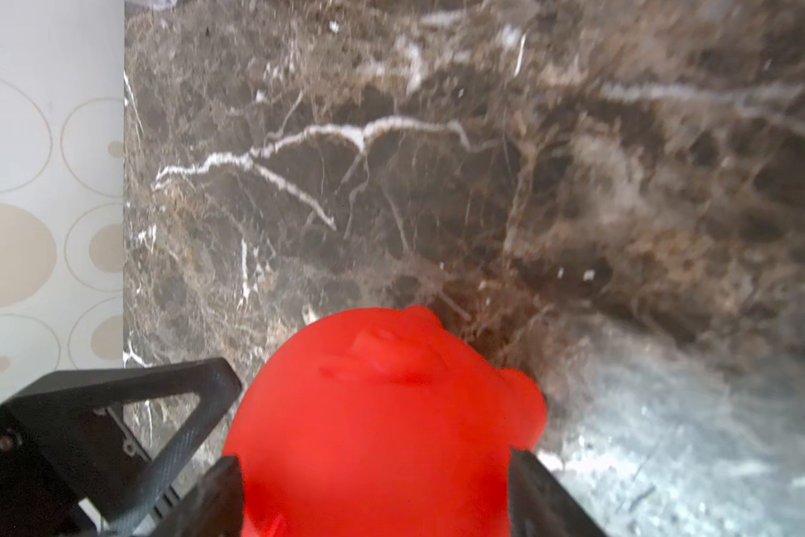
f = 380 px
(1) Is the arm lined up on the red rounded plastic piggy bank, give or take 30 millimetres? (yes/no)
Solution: yes
